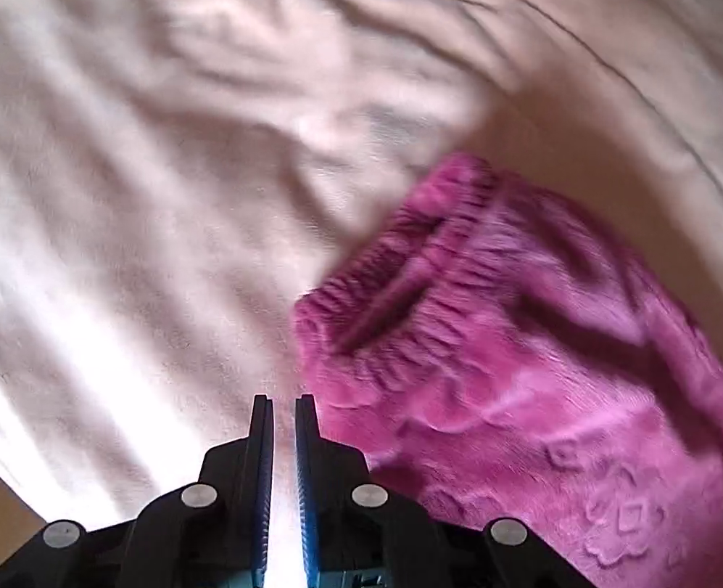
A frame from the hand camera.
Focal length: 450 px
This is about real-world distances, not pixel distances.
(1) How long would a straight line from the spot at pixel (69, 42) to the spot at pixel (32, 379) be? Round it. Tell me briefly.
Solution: About 0.26m apart.
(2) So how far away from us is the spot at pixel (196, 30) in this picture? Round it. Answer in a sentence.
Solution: The spot at pixel (196, 30) sits about 0.28m away.
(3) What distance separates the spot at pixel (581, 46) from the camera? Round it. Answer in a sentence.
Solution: Its depth is about 0.32m.
